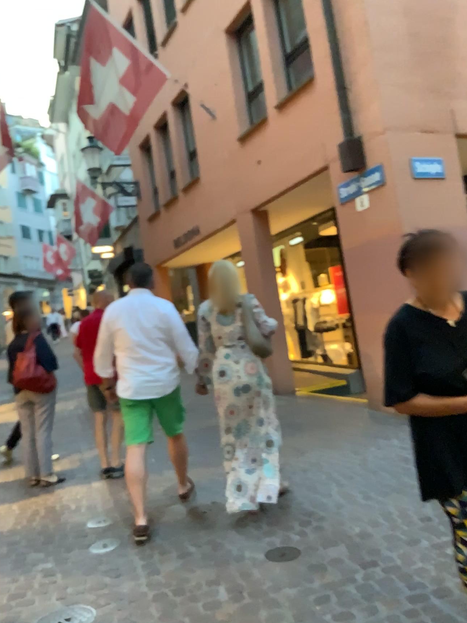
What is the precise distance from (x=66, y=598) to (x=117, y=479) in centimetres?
200

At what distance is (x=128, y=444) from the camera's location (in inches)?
154

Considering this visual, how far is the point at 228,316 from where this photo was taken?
13.0 ft

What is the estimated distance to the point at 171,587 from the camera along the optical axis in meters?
2.97

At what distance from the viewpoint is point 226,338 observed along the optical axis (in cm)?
392

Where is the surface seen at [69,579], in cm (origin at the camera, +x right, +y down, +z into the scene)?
(-89, 145, 320)

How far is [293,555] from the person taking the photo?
315 cm

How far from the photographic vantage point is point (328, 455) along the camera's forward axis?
4.83 m

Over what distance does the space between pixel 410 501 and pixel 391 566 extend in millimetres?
886

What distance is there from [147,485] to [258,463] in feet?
4.28

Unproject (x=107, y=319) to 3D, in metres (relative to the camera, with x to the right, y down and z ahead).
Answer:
(-0.88, 0.06, 4.03)

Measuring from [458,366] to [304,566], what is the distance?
61.9 inches

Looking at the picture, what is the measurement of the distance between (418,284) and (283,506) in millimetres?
2298

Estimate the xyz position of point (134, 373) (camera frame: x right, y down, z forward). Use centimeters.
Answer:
(-67, 42, 394)

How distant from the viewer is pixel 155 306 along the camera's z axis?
3951mm

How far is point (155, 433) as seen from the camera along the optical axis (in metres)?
4.14

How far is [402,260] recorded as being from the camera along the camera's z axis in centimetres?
207

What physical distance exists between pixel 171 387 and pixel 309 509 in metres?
1.18
